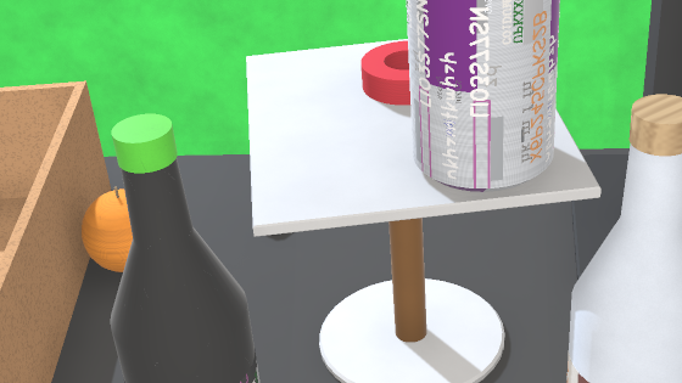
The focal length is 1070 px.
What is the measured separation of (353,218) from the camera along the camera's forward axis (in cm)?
63.0

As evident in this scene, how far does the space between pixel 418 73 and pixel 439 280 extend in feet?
1.051

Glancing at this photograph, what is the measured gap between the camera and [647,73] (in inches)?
34.81

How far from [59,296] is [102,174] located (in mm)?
202

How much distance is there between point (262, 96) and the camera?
0.768 metres

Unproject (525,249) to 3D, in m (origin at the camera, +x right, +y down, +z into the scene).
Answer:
(0.160, 0.051, 0.930)

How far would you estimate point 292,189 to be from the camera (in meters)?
0.658

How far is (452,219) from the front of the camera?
0.978 metres

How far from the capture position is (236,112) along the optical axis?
4.535 feet

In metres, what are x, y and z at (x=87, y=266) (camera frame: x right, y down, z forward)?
(-0.228, 0.068, 0.958)

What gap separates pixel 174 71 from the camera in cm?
135.9

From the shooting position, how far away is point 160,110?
1.392m
